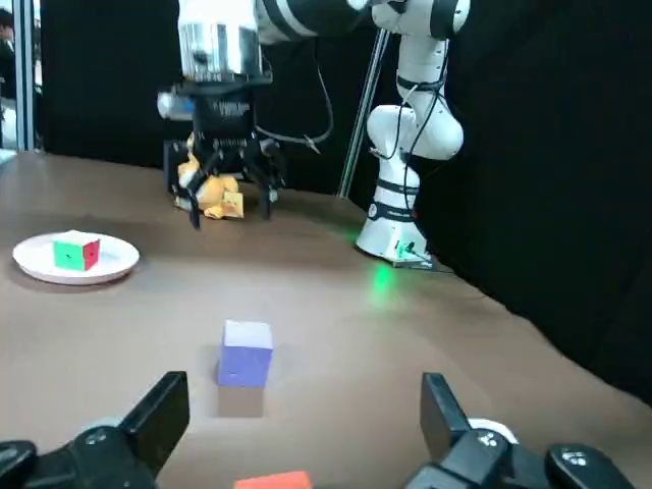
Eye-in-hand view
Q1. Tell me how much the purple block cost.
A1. Can't tell its price from the photo.

Q2. What's the distance from my viewpoint to the purple block located at (246, 352)? Answer in meters. Roughly is fine.
A2. ~0.48 m

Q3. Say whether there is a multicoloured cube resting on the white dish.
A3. Yes, a cube with white, green and red faces is on the dish.

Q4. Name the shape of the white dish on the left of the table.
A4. Round.

